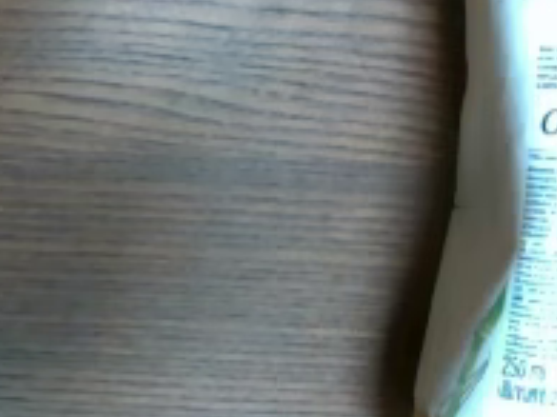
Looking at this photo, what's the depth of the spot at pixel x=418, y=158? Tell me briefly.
The camera is 27.8 cm from the spot at pixel x=418, y=158.
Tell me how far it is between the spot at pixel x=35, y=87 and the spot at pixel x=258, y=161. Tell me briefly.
That's roughly 6.6 cm.
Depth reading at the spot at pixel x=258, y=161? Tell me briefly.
Estimated at 26.7 cm.
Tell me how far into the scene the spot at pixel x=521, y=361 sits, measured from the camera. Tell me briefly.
24.1 cm from the camera.
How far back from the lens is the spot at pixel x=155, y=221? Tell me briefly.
It's roughly 26.4 cm from the lens.
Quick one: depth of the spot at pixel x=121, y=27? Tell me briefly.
The spot at pixel x=121, y=27 sits about 25.0 cm away.
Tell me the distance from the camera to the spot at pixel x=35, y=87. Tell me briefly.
It's 24.8 cm away.
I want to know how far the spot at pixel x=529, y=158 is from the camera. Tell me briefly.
23.3 cm from the camera.
